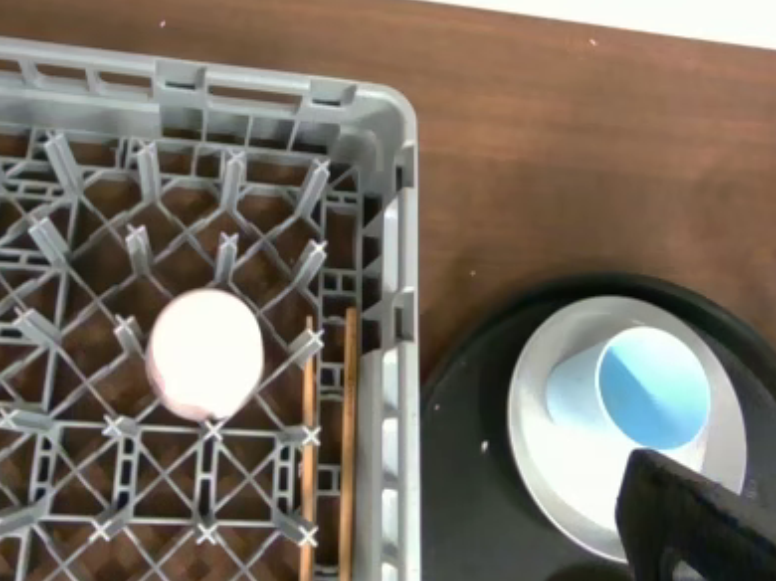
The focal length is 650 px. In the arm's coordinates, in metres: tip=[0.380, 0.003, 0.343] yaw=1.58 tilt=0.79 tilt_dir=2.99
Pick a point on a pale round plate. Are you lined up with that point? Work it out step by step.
Pale round plate: pixel (572, 468)
Where the gripper would land if it went straight down: (220, 476)
Offset right in the image ≈ 0.251 m
Offset up in the image ≈ 0.008 m
Image right, in the arm's axes = (cos(yaw), sin(yaw)) = (cos(1.58), sin(1.58)) = (-0.009, 1.000)
Image up, in the arm's axes = (-sin(yaw), cos(yaw)) = (-1.000, -0.009)
Move = offset right × image right + offset up × image up = 0.251 × (-0.009, 1.000) + 0.008 × (-1.000, -0.009) = (-0.010, 0.251) m
New position = tip + move = (0.380, 0.003) + (-0.010, 0.251) = (0.370, 0.254) m
Length of the move = √((-0.010)² + 0.251²) = 0.251 m
Lined up (within 0.02 m)? 0.251 ≥ 0.02, so no
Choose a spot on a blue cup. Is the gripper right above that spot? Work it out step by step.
Blue cup: pixel (629, 388)
Where the gripper would land if it went straight down: (220, 476)
Offset right in the image ≈ 0.270 m
Offset up in the image ≈ 0.059 m
Image right, in the arm's axes = (cos(yaw), sin(yaw)) = (cos(1.58), sin(1.58)) = (-0.009, 1.000)
Image up, in the arm's axes = (-sin(yaw), cos(yaw)) = (-1.000, -0.009)
Move = offset right × image right + offset up × image up = 0.270 × (-0.009, 1.000) + 0.059 × (-1.000, -0.009) = (-0.061, 0.269) m
New position = tip + move = (0.380, 0.003) + (-0.061, 0.269) = (0.319, 0.272) m
Length of the move = √((-0.061)² + 0.269²) = 0.276 m
Lined up (within 0.02 m)? 0.276 ≥ 0.02, so no
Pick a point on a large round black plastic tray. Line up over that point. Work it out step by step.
Large round black plastic tray: pixel (504, 568)
Where the gripper would land if it went straight down: (220, 476)
Offset right in the image ≈ 0.195 m
Offset up in the image ≈ -0.058 m
Image right, in the arm's axes = (cos(yaw), sin(yaw)) = (cos(1.58), sin(1.58)) = (-0.009, 1.000)
Image up, in the arm's axes = (-sin(yaw), cos(yaw)) = (-1.000, -0.009)
Move = offset right × image right + offset up × image up = 0.195 × (-0.009, 1.000) + (-0.058) × (-1.000, -0.009) = (0.056, 0.196) m
New position = tip + move = (0.380, 0.003) + (0.056, 0.196) = (0.436, 0.199) m
Length of the move = √(0.056² + 0.196²) = 0.204 m
Lined up already (within 0.02 m)? 0.204 ≥ 0.02, so no
